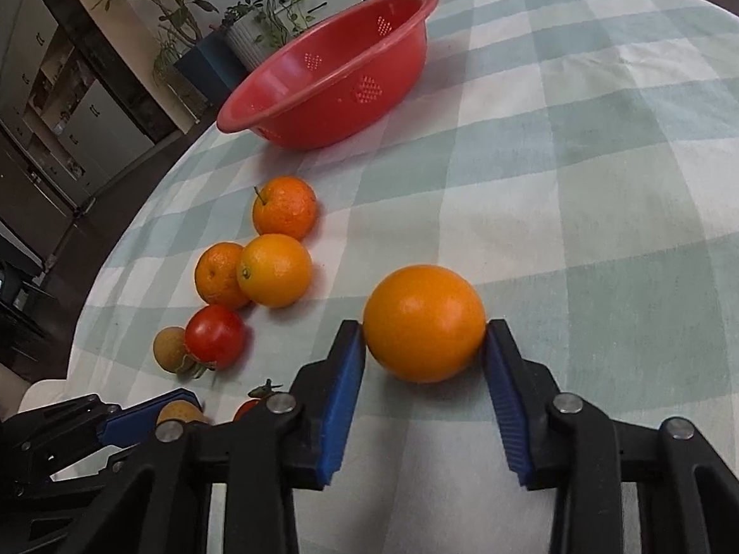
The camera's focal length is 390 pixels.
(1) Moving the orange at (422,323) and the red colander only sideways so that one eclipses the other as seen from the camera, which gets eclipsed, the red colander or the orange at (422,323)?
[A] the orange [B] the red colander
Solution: [B]
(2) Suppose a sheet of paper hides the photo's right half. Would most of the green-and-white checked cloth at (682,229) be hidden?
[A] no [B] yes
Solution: [B]
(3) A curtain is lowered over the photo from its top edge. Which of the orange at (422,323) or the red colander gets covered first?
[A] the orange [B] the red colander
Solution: [B]
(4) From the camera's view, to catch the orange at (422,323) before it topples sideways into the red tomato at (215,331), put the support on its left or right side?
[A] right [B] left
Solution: [B]
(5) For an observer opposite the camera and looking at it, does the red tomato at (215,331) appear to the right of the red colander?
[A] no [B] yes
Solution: [B]
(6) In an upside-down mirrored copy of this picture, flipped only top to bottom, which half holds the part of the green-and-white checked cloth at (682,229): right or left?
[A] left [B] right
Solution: [B]
